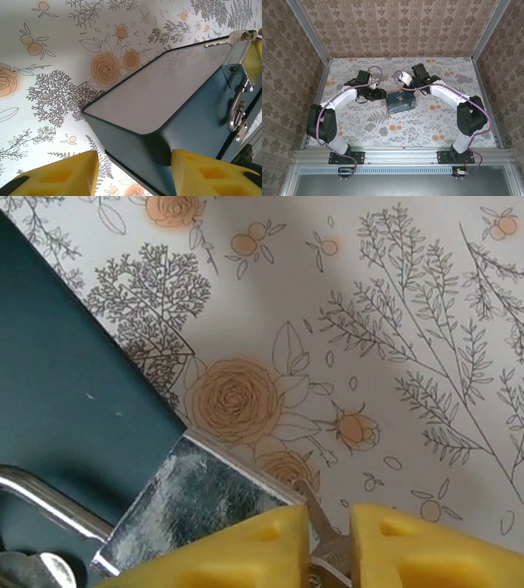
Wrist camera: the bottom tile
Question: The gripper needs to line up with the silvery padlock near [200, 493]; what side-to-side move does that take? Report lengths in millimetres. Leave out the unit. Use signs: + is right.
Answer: -23

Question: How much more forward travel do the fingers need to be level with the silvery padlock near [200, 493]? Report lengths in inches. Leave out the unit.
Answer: 0.2

